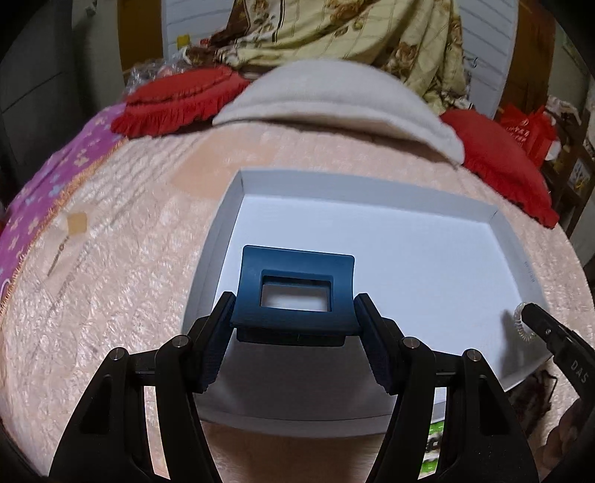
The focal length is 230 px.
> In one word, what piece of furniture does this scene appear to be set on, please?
Bed
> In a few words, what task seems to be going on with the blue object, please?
Gripping or moving a blue object
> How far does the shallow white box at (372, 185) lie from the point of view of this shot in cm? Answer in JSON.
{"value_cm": 19.4}
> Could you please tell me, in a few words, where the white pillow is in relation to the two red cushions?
Between the red cushions
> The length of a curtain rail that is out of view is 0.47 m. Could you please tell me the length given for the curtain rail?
The curtain rail's length is given as 0.47 m.
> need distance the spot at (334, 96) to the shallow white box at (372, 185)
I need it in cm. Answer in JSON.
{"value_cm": 17.1}
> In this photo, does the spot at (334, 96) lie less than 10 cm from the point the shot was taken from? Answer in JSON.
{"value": false}
